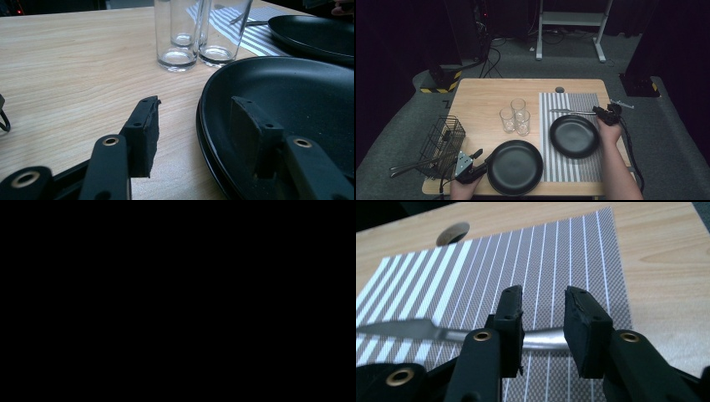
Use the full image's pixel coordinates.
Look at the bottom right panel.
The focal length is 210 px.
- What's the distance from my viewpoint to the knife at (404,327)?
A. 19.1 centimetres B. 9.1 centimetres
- A
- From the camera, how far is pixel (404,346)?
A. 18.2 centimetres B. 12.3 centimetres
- A
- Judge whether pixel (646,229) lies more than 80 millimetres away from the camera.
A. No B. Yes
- B
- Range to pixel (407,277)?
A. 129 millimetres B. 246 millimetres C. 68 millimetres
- B
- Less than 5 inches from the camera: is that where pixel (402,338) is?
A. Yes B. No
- B
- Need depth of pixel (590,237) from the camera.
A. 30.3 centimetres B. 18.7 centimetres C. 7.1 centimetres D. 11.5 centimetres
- B
